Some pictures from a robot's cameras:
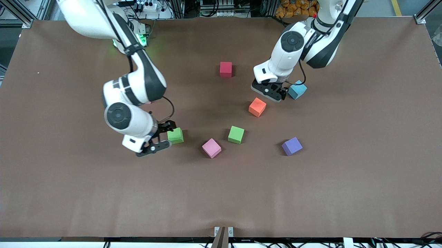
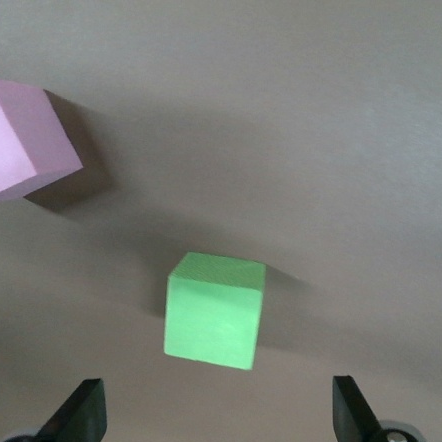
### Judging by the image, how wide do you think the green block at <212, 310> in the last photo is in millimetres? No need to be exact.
62

